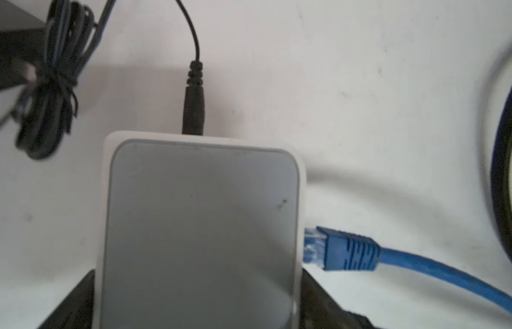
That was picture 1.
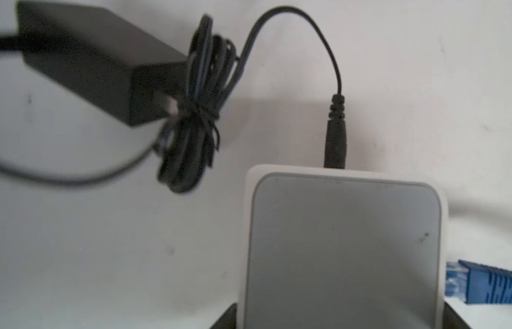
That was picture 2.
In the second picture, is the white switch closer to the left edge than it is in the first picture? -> No
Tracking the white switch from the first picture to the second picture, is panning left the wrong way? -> Yes
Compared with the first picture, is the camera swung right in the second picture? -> No
